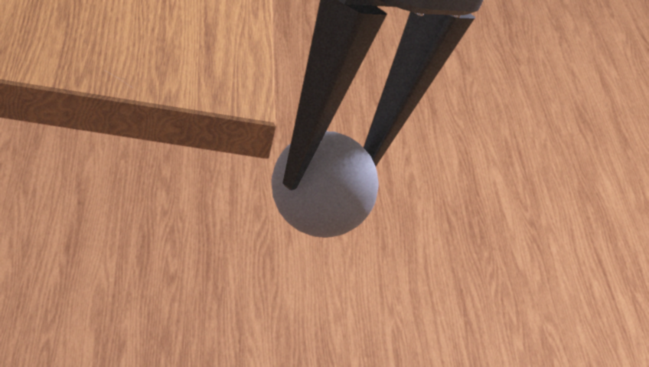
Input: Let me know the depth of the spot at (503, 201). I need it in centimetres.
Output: Approximately 254 cm
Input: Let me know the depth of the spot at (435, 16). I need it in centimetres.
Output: Approximately 82 cm
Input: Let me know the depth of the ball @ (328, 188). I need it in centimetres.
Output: Approximately 81 cm
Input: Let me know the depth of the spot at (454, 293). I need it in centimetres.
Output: Approximately 229 cm
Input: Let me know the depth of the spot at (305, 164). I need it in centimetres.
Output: Approximately 80 cm
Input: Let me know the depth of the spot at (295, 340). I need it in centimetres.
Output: Approximately 211 cm
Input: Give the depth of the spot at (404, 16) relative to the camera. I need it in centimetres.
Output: Approximately 307 cm
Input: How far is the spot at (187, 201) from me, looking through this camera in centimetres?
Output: Approximately 235 cm
